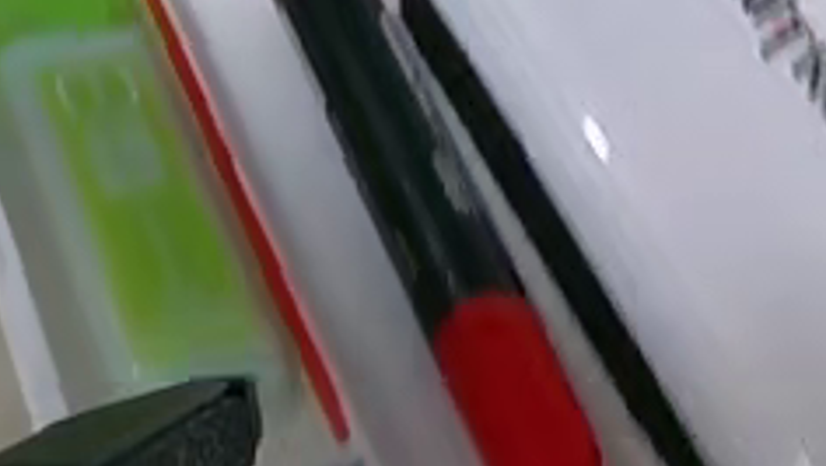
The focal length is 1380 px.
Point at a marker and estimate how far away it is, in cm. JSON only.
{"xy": [533, 432], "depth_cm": 20.9}
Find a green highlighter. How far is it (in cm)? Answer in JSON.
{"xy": [43, 8], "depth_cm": 23.2}
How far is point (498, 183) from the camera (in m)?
0.252
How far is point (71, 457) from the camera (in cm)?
7.7
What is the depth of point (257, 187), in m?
0.250
